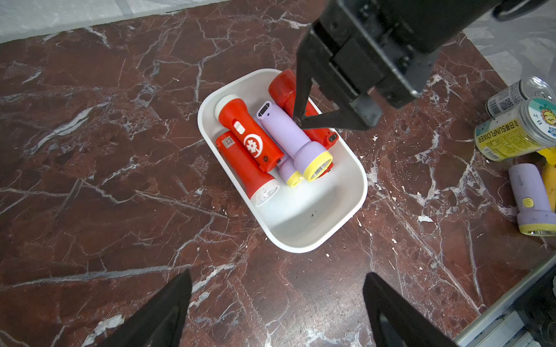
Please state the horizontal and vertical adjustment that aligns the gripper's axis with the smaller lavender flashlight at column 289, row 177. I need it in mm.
right 19 millimeters / down 48 millimeters

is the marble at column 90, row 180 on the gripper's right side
no

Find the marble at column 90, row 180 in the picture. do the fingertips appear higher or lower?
lower

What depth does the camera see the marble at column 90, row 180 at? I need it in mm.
286 millimeters

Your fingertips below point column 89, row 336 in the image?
no

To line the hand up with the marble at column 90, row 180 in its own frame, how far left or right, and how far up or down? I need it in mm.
left 274 millimeters / down 52 millimeters

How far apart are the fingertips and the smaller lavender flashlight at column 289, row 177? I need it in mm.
199 millimeters

